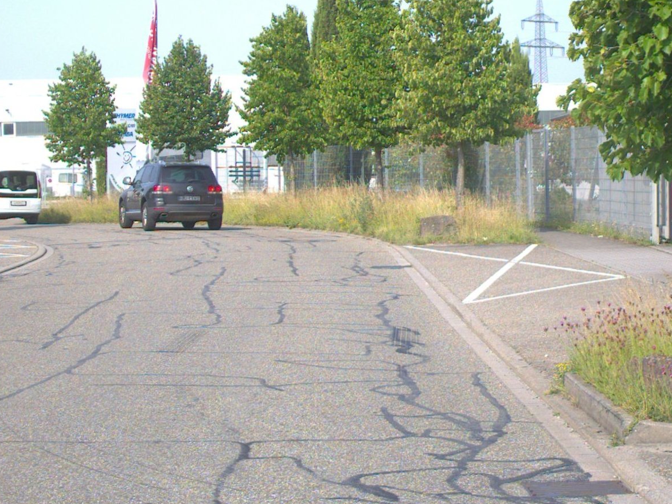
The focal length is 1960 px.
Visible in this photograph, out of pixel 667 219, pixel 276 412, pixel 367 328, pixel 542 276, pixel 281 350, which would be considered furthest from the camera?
pixel 667 219

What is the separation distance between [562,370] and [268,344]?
353 cm

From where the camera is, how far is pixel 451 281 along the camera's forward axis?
26146 millimetres

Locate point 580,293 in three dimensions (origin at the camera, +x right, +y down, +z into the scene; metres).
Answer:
(2.84, 0.48, 22.84)

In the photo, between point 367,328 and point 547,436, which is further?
point 367,328

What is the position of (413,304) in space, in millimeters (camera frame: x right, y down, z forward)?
(909, 613, 22956)

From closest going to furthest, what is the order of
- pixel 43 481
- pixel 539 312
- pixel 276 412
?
pixel 43 481 < pixel 276 412 < pixel 539 312

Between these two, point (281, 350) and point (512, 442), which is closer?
point (512, 442)

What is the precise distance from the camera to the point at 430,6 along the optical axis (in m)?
37.6

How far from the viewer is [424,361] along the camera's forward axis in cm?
1647

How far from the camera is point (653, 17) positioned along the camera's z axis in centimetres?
1276

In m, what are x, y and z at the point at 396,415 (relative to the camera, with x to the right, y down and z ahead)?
(0.40, 1.06, 12.85)

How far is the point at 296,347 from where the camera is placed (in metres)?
17.7

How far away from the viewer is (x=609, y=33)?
11.3 m

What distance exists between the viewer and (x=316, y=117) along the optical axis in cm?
5231

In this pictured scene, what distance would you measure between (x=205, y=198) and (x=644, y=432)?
3655 cm

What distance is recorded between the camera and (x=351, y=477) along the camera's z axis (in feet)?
33.7

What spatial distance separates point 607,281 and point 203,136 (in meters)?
36.5

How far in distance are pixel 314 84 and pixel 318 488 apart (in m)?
43.3

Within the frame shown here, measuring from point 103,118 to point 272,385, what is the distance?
2054 inches

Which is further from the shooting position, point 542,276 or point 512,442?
point 542,276

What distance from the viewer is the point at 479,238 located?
118 ft

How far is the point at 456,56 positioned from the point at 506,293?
593 inches
